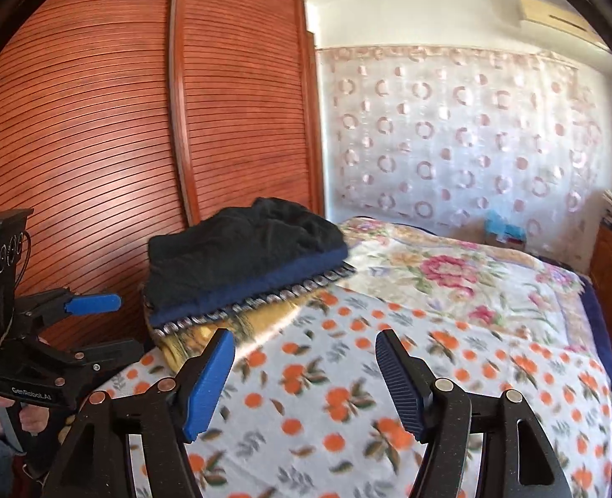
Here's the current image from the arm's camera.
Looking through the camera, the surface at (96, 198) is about 53 centimetres away.
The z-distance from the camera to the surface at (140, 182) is 65 centimetres.
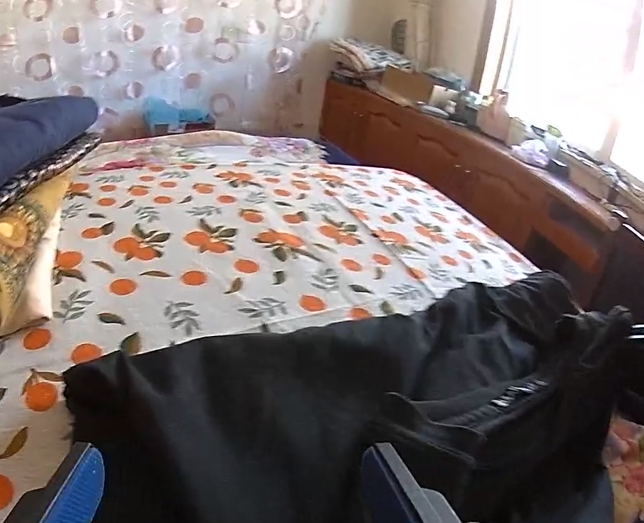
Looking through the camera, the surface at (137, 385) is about 19 centimetres away.
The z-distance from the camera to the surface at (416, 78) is 200 centimetres.
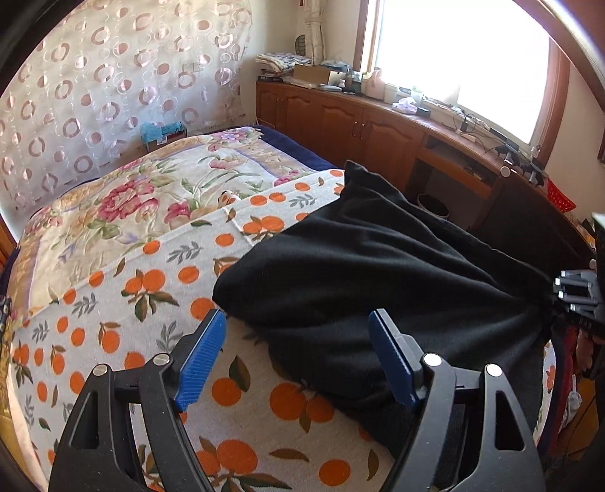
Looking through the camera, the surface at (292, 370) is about 14 centimetres away.
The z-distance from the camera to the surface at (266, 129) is 126 centimetres.
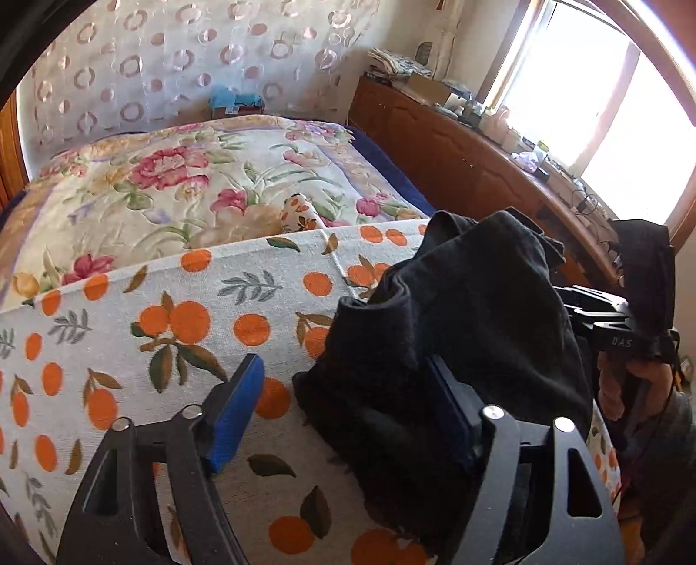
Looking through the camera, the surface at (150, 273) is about 14 centimetres away.
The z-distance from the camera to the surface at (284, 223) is 57 centimetres.
